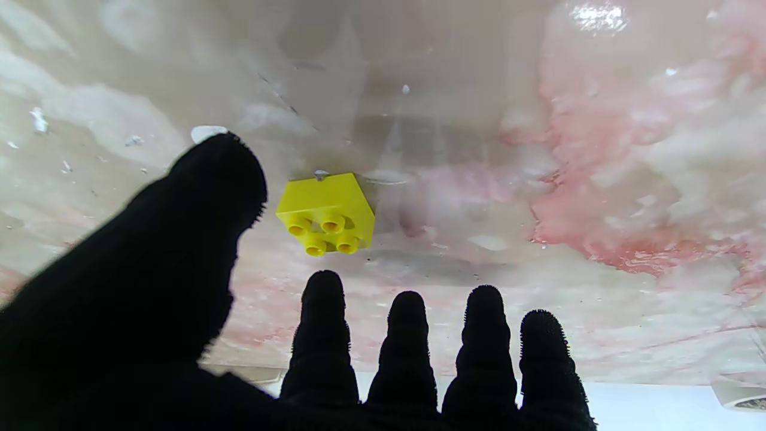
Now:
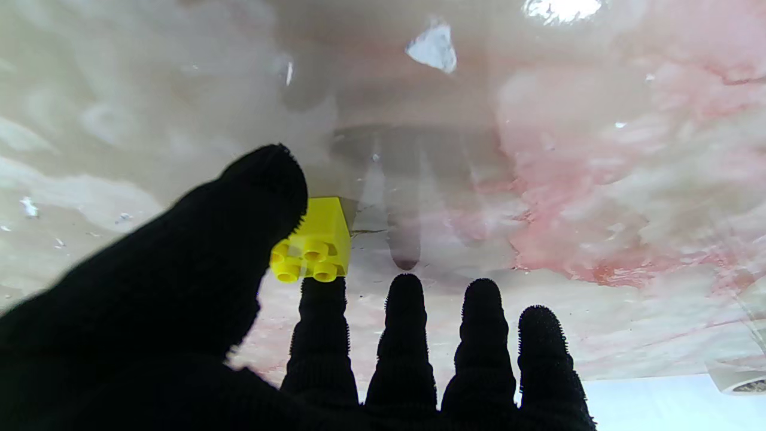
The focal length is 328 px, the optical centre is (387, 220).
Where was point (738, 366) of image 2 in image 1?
[741, 381]
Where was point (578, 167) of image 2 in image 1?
[619, 121]
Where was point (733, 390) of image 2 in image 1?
[735, 405]
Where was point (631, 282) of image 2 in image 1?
[650, 269]
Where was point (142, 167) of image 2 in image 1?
[159, 80]
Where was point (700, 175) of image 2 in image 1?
[745, 144]
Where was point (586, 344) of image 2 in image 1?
[591, 339]
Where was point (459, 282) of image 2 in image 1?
[471, 251]
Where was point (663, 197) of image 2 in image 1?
[701, 168]
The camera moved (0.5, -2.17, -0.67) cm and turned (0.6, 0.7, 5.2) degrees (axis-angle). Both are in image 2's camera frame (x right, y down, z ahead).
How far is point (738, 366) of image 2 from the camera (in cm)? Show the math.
In image 1: (741, 381)
Lens distortion: too large to triangulate
Estimated depth ≈ 38.5 cm
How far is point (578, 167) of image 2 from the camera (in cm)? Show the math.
In image 1: (619, 121)
Lens distortion: small
Without the rotation = (619, 121) rotated by (-0.6, -0.7, -5.2) degrees = (603, 105)
Shift in y = 105 - 167 = -62 px
Pixels from centre = 105 - 220 = -115 px
Depth = (focal length * move down - pixels from centre * move ahead) / shift = (328 * (-2.17) - (-115) * (-0.67)) / (-62) = (-711.76 - 77.05) / (-62) = -788.81 / (-62) = 12.7 cm
